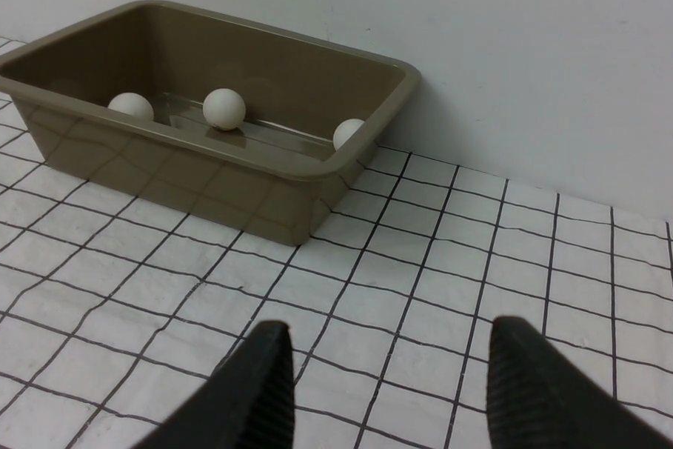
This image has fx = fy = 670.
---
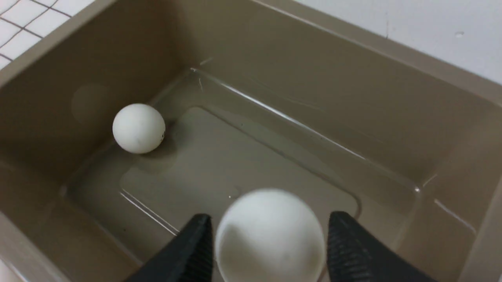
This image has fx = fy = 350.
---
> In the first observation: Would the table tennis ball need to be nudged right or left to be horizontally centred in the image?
right
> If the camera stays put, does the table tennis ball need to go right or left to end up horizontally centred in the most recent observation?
right
